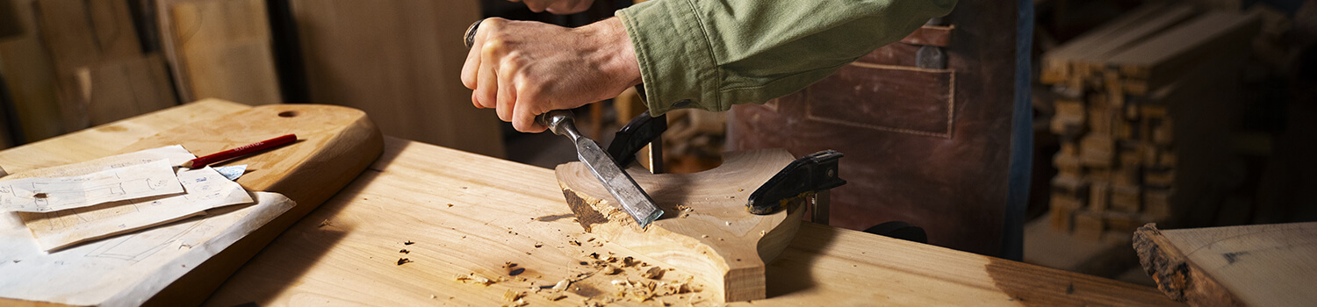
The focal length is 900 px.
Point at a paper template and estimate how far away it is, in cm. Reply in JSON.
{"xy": [134, 211], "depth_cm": 60.6}
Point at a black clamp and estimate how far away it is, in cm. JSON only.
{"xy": [798, 183], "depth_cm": 59.3}
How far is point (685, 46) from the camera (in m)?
0.593
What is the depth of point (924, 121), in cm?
90.1
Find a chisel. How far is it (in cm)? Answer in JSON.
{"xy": [595, 161], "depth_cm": 62.8}
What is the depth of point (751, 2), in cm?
59.8
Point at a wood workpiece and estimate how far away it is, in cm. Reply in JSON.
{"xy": [695, 220], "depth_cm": 57.6}
